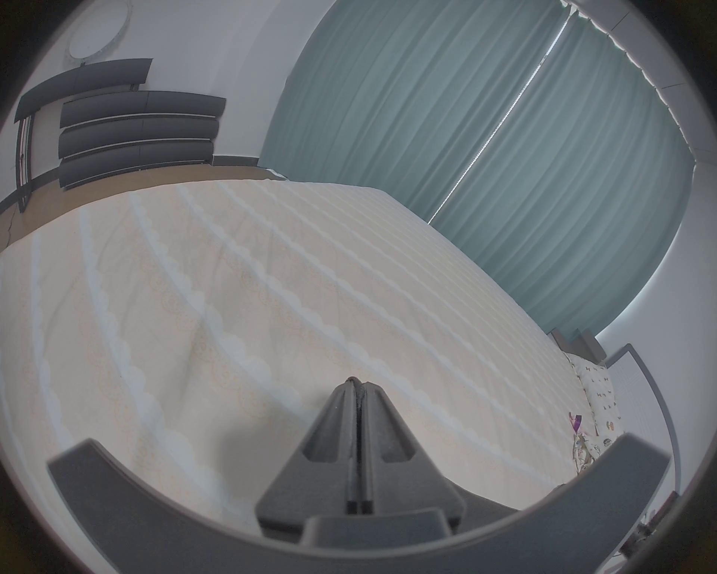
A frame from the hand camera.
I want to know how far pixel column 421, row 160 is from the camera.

Roughly 44.8 in

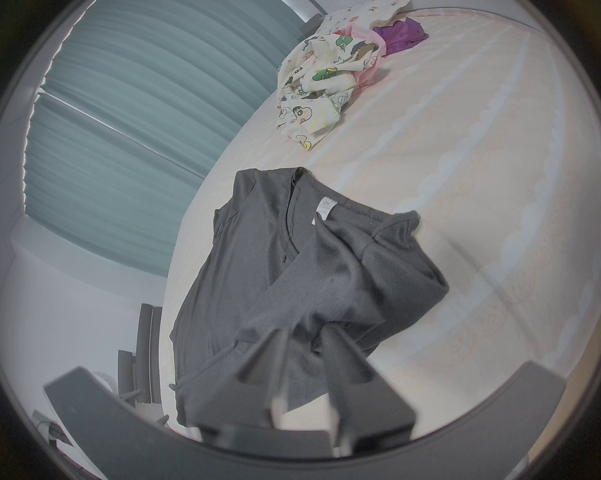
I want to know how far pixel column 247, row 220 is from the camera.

Roughly 10.7 in

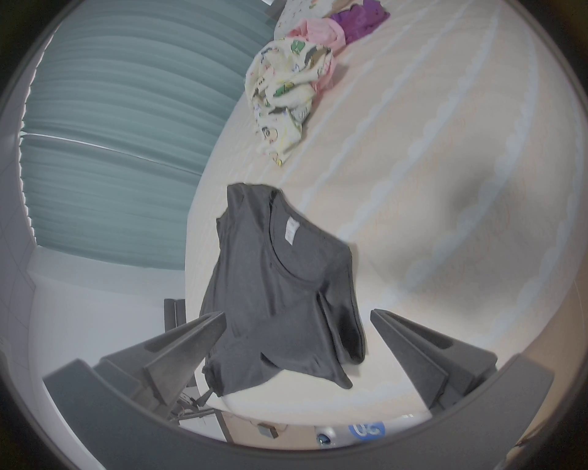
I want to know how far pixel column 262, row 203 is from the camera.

Roughly 11.5 in

